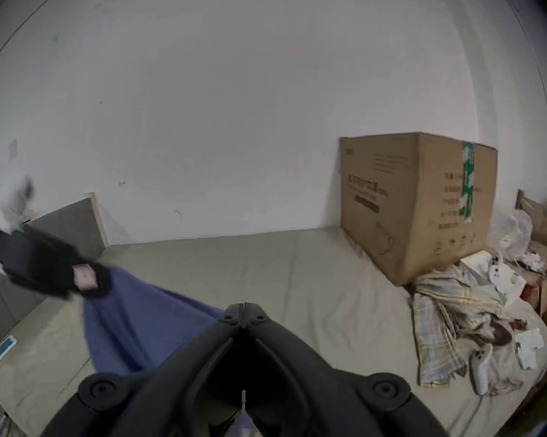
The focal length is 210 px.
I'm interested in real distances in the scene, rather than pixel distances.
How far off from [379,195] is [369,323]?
1.508ft

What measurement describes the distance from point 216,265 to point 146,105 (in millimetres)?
927

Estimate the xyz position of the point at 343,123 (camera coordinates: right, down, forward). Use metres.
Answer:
(0.377, -0.493, 0.976)

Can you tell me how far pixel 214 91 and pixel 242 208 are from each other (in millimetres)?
635

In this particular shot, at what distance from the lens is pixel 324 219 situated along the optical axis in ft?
3.738

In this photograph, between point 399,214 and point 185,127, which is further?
point 185,127

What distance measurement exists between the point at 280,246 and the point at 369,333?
0.575 metres

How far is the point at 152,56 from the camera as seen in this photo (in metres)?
0.758

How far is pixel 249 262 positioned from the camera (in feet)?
2.715

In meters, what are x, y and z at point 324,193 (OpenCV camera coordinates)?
(0.279, -0.134, 1.092)

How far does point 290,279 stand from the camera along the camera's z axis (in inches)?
27.55

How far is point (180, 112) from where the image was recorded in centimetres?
89.1

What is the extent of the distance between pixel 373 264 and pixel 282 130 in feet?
2.428

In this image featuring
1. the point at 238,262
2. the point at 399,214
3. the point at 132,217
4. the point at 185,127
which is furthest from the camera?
the point at 132,217

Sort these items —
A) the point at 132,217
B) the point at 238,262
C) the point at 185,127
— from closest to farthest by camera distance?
the point at 238,262 < the point at 185,127 < the point at 132,217

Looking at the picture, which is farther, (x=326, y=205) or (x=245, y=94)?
(x=326, y=205)

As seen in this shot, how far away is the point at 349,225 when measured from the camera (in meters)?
1.020

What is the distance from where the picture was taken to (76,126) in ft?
2.644

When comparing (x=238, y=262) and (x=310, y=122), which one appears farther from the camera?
(x=310, y=122)

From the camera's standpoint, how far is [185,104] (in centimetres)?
88.0

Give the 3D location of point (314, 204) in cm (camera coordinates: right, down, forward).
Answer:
(22.6, -7.6, 110.6)

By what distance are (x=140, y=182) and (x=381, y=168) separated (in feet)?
3.879

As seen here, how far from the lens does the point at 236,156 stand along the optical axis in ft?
3.260
